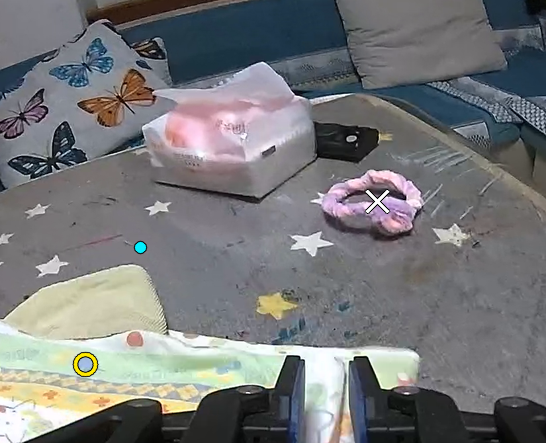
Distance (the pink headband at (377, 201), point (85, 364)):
7 in.
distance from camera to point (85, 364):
8 in.
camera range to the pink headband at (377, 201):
12 in.
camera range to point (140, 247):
13 in.
